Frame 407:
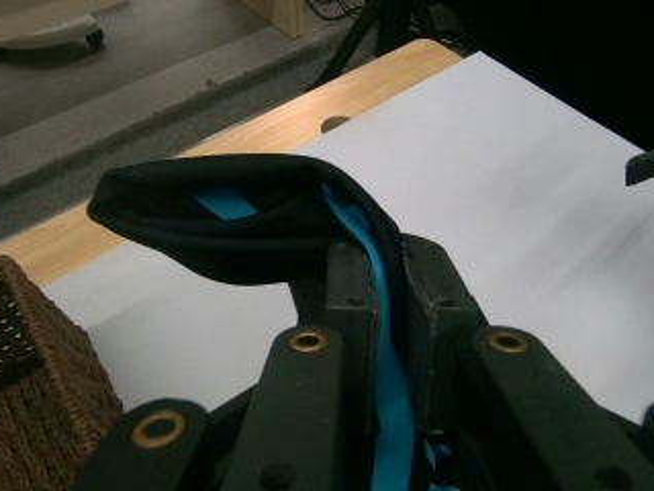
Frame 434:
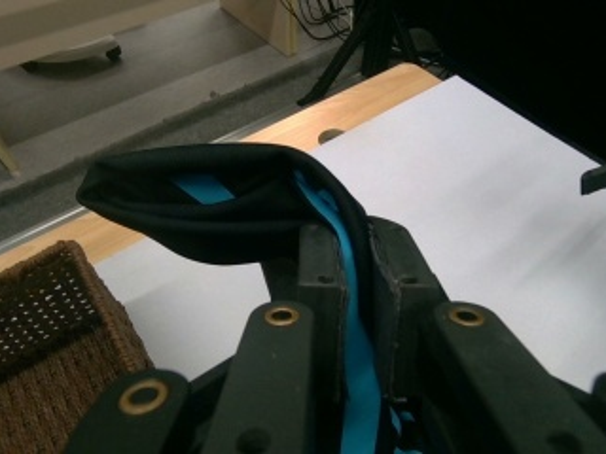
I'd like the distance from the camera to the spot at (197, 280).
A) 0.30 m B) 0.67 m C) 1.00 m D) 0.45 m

D) 0.45 m

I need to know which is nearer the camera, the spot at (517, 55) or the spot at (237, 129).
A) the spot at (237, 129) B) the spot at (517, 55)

B) the spot at (517, 55)

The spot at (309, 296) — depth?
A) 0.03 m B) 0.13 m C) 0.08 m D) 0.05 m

C) 0.08 m

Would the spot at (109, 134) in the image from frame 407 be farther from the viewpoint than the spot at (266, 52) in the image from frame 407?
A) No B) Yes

A) No

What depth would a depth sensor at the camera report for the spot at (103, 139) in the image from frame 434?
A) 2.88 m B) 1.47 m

B) 1.47 m

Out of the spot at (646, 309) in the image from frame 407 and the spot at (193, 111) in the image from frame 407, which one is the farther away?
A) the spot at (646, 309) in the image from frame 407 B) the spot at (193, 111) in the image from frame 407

B) the spot at (193, 111) in the image from frame 407

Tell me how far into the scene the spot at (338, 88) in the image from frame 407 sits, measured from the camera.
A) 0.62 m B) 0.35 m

A) 0.62 m

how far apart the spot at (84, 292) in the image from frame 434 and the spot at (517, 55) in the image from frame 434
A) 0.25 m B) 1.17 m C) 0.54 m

B) 1.17 m

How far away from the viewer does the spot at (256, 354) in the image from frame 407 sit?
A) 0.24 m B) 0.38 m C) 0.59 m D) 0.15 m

B) 0.38 m

